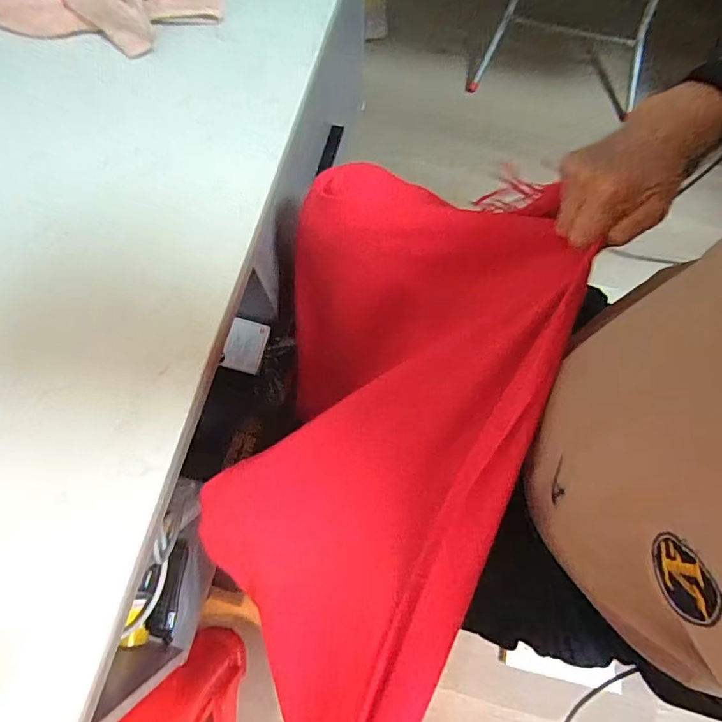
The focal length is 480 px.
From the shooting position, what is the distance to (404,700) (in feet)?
1.15

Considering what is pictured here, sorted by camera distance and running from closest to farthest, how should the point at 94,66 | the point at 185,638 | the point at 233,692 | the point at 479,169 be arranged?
the point at 94,66, the point at 185,638, the point at 233,692, the point at 479,169

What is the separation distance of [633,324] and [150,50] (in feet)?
2.00

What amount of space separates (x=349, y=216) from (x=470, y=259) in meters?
0.13

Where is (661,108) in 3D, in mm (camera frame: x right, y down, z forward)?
(241, -203, 384)

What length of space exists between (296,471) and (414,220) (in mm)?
259

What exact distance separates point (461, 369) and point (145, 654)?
541 millimetres

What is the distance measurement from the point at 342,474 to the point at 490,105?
1091 mm

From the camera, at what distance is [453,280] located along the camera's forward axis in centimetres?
49.0

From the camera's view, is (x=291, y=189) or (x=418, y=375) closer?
(x=418, y=375)

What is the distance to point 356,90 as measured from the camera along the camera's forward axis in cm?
117.4

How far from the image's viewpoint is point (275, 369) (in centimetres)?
75.9

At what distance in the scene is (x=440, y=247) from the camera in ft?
1.53

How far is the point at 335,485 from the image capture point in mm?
440

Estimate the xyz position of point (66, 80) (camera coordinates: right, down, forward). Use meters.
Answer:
(-0.350, -0.333, 0.567)

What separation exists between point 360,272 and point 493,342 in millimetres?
172

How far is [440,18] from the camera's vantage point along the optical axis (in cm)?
123.6

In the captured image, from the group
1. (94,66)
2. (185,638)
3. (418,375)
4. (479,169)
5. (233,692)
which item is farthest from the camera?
(479,169)

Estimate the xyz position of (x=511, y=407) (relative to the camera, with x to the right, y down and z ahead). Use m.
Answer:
(0.118, 0.037, 0.374)

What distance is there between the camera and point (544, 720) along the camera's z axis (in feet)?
2.52

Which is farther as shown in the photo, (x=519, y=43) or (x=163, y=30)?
(x=519, y=43)

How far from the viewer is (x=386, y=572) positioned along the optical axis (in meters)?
0.41

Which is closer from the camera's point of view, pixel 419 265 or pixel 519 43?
pixel 419 265
